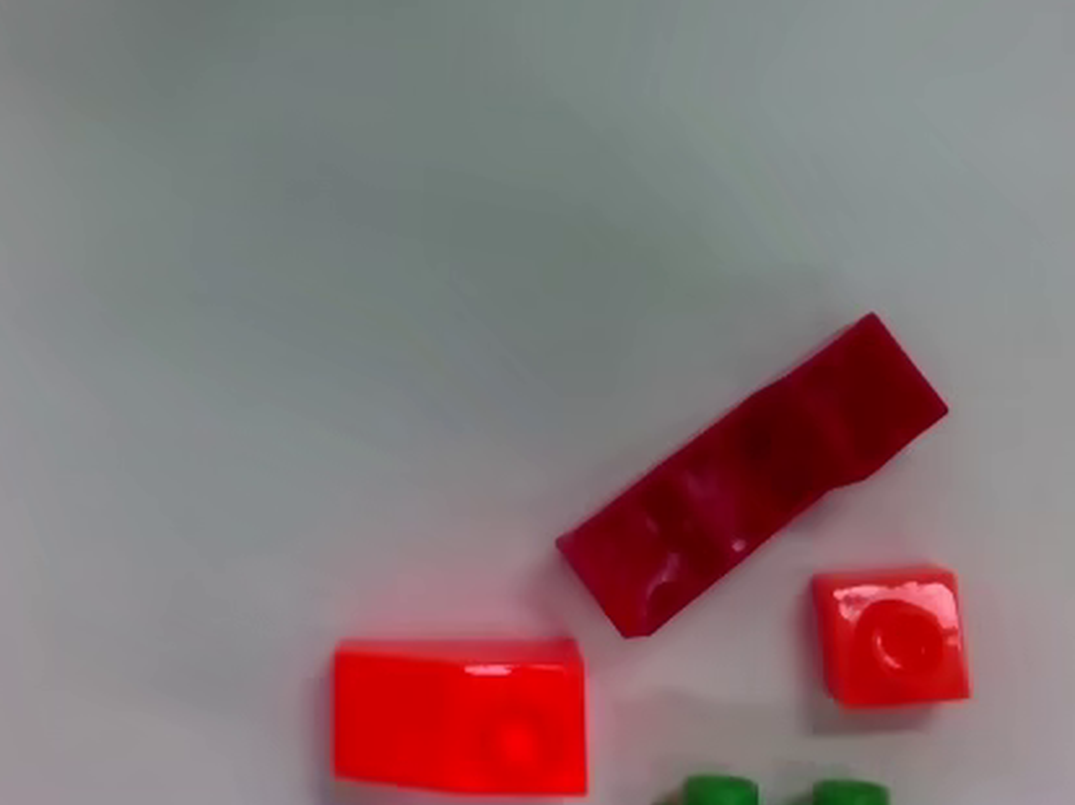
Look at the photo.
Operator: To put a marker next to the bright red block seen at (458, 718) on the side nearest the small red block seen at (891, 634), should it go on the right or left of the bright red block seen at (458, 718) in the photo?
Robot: Right.
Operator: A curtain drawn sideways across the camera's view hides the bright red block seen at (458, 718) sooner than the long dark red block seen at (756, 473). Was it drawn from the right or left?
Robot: Left.
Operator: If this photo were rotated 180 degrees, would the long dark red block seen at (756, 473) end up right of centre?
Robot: No.
